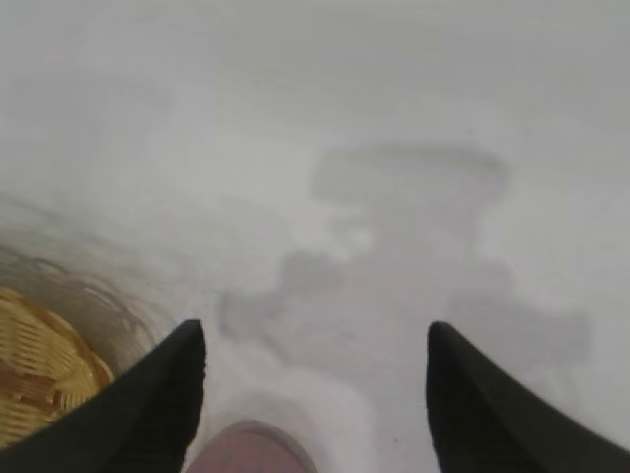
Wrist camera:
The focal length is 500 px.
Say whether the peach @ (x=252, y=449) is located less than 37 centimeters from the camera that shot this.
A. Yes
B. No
A. Yes
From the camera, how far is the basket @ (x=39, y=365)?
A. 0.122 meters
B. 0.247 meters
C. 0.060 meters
B. 0.247 meters
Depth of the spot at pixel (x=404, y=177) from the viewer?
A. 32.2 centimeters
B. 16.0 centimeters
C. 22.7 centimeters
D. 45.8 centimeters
C. 22.7 centimeters
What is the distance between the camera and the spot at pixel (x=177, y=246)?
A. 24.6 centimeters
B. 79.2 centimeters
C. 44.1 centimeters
A. 24.6 centimeters
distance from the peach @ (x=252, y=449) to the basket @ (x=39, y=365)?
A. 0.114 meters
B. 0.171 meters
A. 0.114 meters
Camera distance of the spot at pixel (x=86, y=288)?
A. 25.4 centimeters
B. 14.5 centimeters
A. 25.4 centimeters
